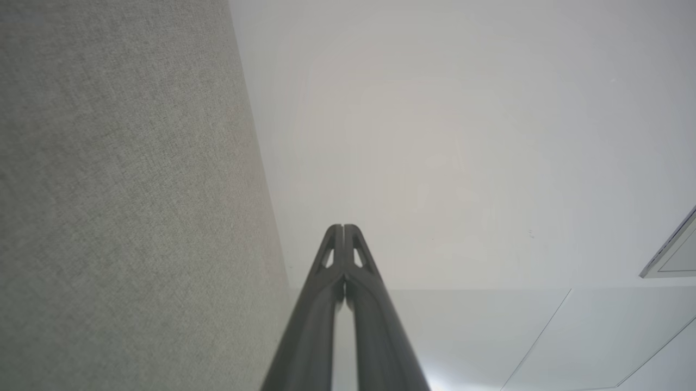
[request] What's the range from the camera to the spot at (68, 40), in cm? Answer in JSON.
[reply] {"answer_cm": 12.0}
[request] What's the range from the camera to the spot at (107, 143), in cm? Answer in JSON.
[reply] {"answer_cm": 14.2}
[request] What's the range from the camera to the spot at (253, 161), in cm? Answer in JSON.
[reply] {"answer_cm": 36.4}
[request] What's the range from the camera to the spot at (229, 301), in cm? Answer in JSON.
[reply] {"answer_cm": 27.4}
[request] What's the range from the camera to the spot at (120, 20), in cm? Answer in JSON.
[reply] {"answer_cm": 15.0}
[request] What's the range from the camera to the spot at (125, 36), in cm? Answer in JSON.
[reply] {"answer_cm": 15.4}
